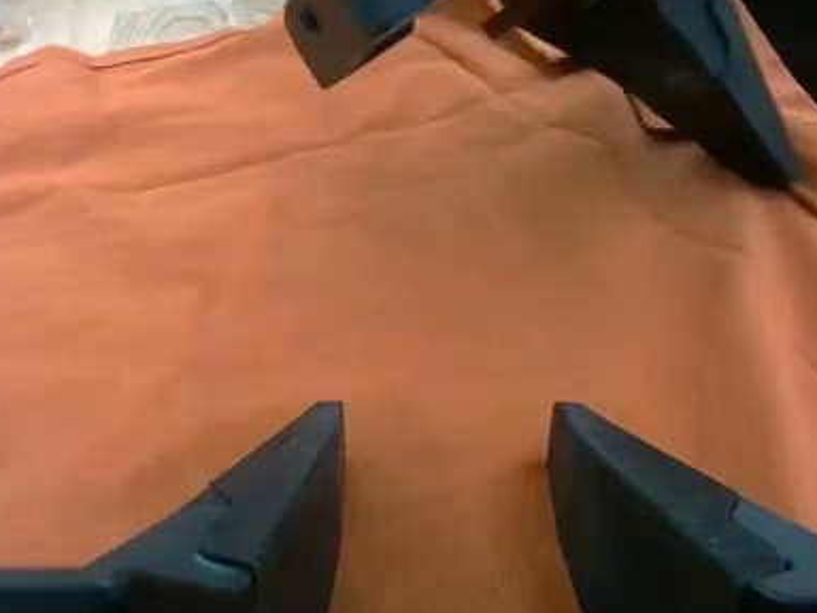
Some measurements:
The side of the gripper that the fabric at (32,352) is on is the left.
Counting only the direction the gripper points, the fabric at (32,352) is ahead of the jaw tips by 29 millimetres.
